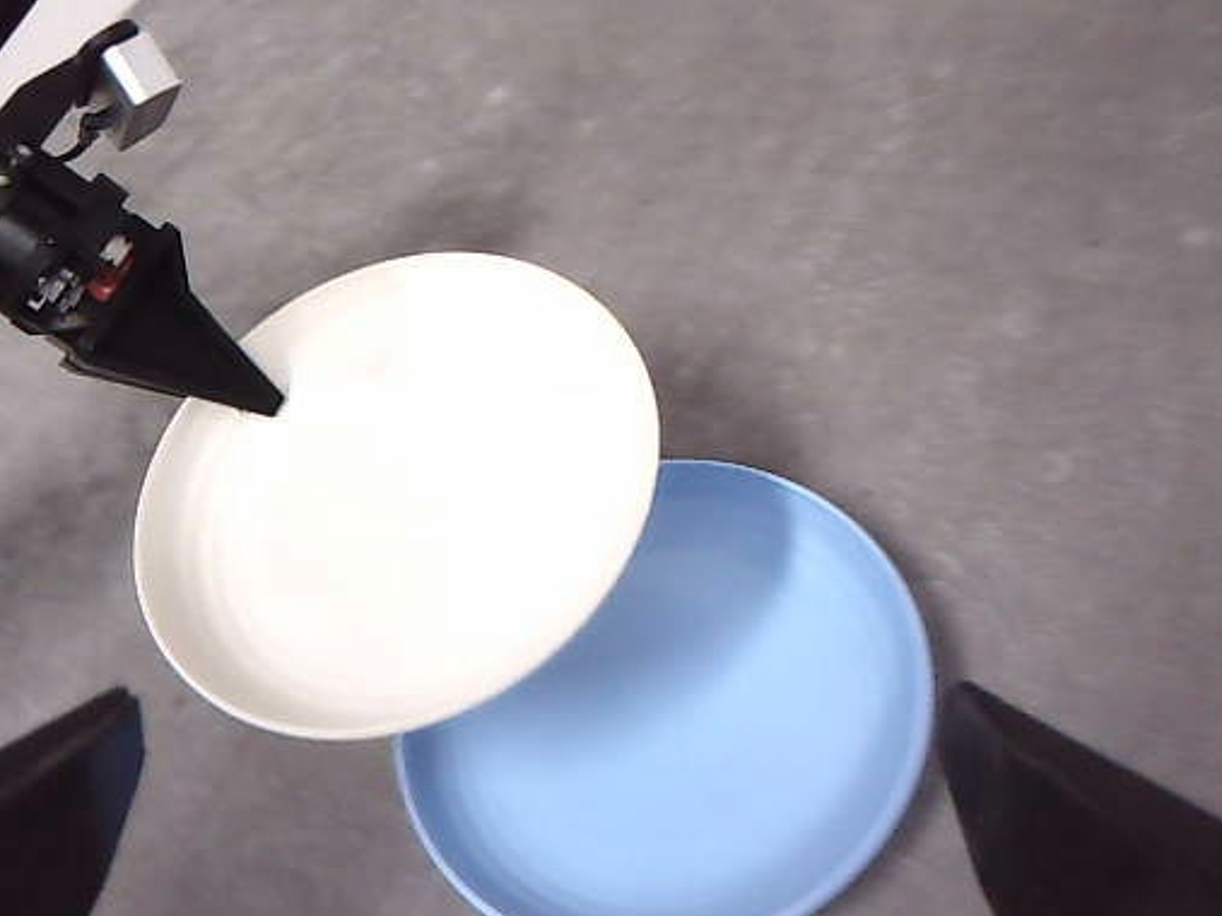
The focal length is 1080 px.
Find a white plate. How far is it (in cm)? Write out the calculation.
Position in the image: (367, 558)
Edge pixels: (201, 692), (593, 300)
Apparent size = √((593 − 201)² + (692 − 300)²) = 554 px
True size ≈ 19.1 cm
Depth = focal length × true size ÷ apparent size = 1080 × 19.1 ÷ 554 = 37.2 cm
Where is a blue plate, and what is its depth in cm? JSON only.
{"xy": [705, 765], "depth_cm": 39.9}
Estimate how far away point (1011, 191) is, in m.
0.52
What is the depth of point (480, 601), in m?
0.38
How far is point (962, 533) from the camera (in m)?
0.43
